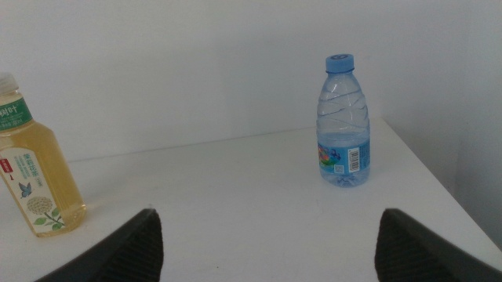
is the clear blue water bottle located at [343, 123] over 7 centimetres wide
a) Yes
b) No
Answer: b
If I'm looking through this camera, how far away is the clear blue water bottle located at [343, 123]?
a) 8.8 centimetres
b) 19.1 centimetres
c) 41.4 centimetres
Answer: c
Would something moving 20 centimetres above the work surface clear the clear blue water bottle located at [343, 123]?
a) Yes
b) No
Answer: a
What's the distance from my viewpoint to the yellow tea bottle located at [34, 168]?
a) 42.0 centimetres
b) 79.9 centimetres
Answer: a
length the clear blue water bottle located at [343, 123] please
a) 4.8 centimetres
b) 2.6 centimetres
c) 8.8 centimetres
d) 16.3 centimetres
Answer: d
